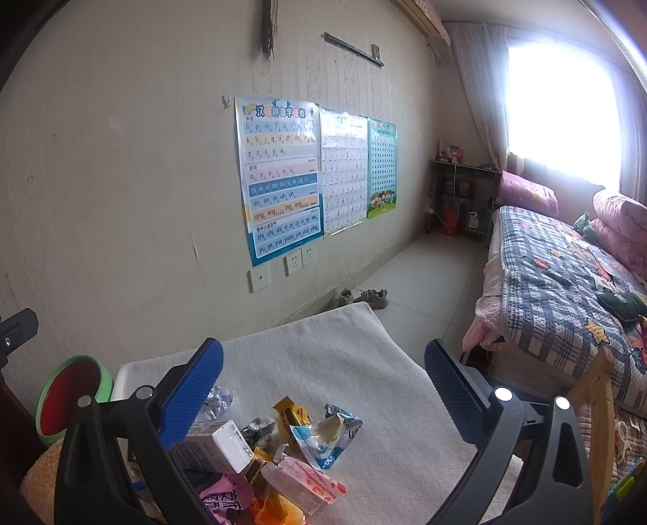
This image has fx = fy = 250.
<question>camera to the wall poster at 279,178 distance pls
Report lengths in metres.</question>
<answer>0.837 metres.</answer>
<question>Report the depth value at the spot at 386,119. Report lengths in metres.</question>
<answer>1.278 metres.</answer>
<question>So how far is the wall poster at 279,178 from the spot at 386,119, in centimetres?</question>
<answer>92.0 centimetres.</answer>
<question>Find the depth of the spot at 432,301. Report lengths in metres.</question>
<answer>1.317 metres.</answer>
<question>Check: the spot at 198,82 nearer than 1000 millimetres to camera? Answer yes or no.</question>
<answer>Yes.</answer>
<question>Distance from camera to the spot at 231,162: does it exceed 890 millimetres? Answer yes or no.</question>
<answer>No.</answer>
